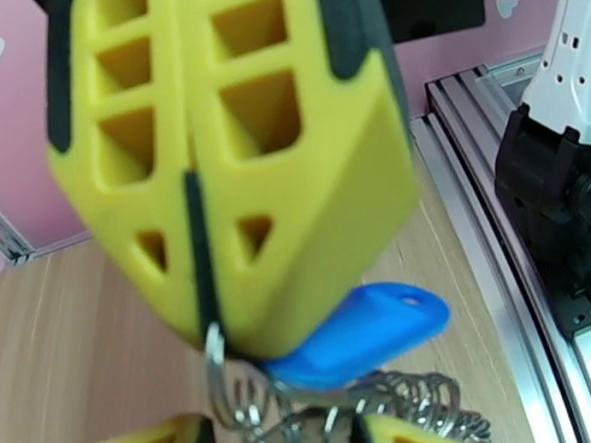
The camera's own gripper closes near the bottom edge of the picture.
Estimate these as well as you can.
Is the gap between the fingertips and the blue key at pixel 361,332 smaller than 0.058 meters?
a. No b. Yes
b
